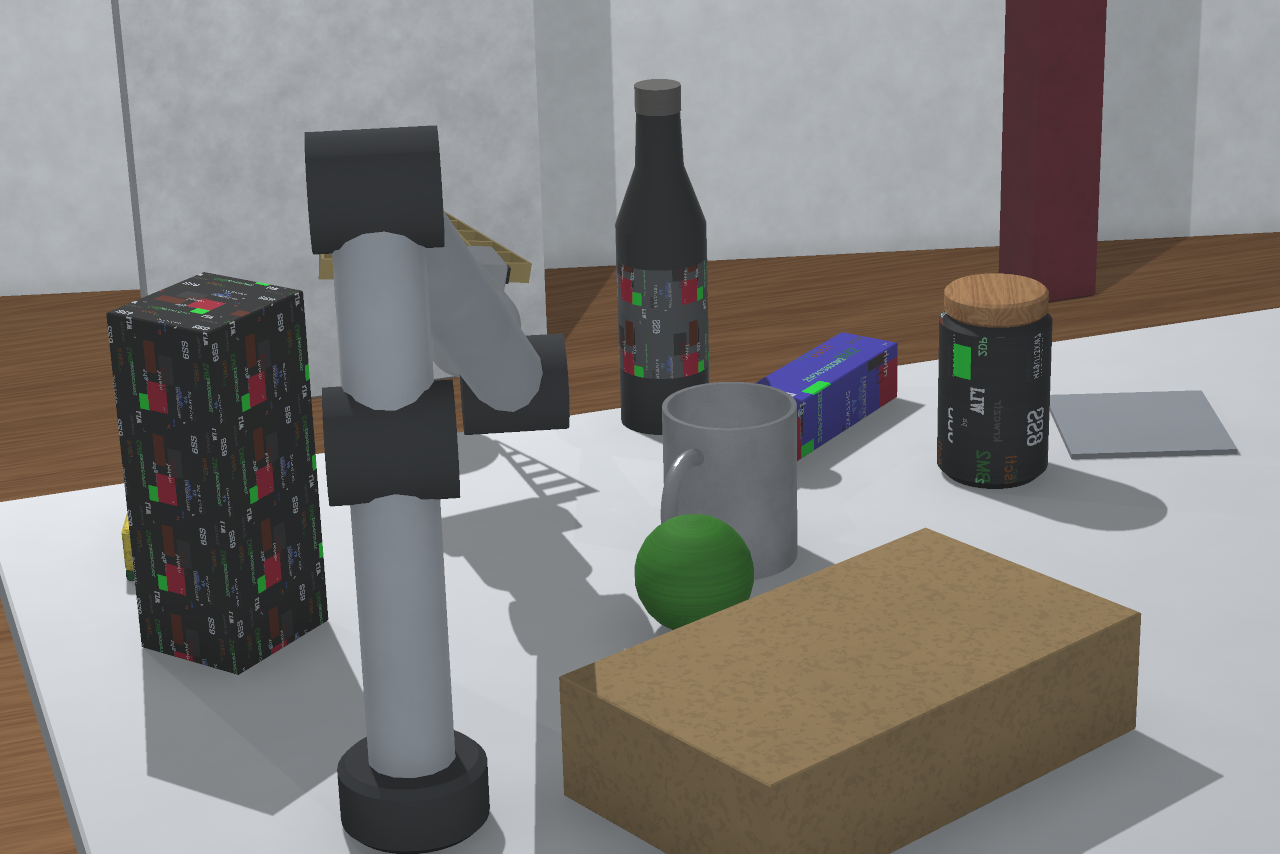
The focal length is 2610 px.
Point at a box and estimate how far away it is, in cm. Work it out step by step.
Position in the image: (219, 469)
Opposite edges: (201, 273), (243, 671)
Span in the image = √((243 - 201)² + (671 - 273)²) = 400 px
Physical span ≈ 21.9 cm
Distance = focal length × physical span / span in the image = 2610 × 21.9 / 400 = 142.9 cm
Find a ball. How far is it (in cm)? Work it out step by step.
Position in the image: (692, 570)
Opposite edges: (636, 588), (745, 544)
Span in the image = √((745 - 636)² + (588 - 544)²) = 118 px
Physical span ≈ 6.5 cm
Distance = focal length × physical span / span in the image = 2610 × 6.5 / 118 = 143.8 cm
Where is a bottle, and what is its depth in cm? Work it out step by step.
Position in the image: (660, 266)
Opposite edges: (616, 257), (706, 255)
Span in the image = √((706 - 616)² + (257 - 255)²) = 90 px
Physical span ≈ 5.9 cm
Distance = focal length × physical span / span in the image = 2610 × 5.9 / 90 = 171.1 cm
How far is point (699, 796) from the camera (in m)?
1.21
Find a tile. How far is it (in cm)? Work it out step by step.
Position in the image: (1139, 425)
Opposite edges: (1057, 427), (1220, 422)
Span in the image = √((1220 - 1057)² + (427 - 422)²) = 163 px
Physical span ≈ 10.8 cm
Distance = focal length × physical span / span in the image = 2610 × 10.8 / 163 = 172.9 cm
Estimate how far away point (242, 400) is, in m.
1.39
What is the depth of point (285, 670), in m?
1.43
